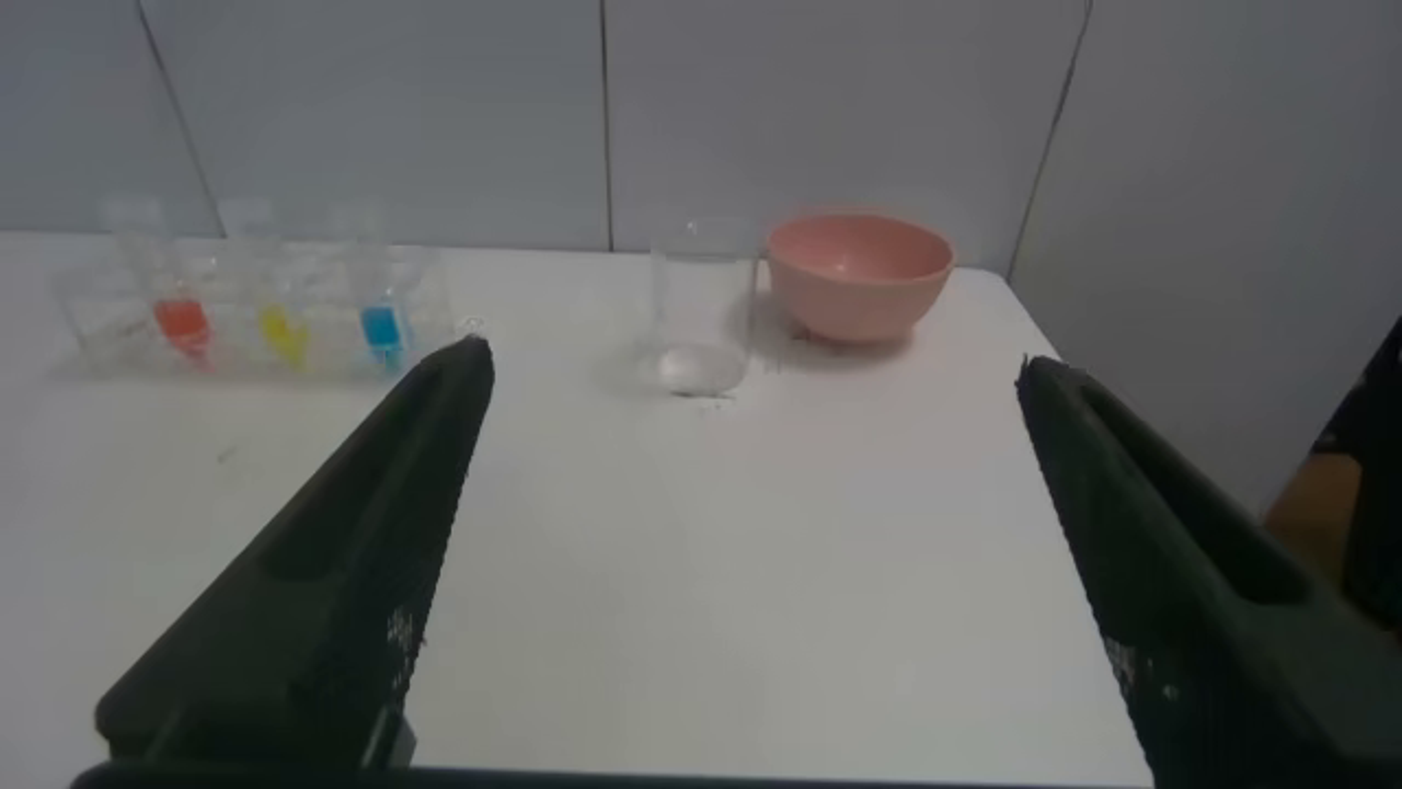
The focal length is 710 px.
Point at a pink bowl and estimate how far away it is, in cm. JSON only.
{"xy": [872, 248], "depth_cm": 62.6}
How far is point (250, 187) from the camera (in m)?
0.693
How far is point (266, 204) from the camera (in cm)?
69.5
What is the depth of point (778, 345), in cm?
57.4
